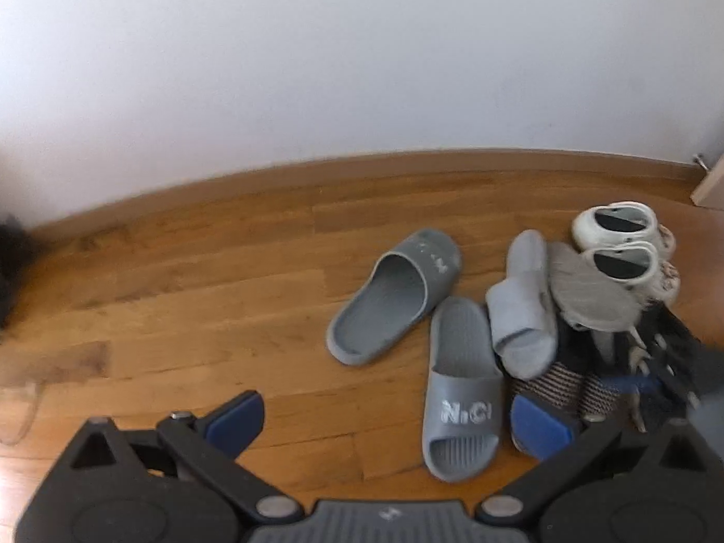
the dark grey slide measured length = 22.8cm
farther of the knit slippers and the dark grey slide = the dark grey slide
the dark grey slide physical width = 8.7cm
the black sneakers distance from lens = 44.1cm
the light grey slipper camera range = 43.1cm
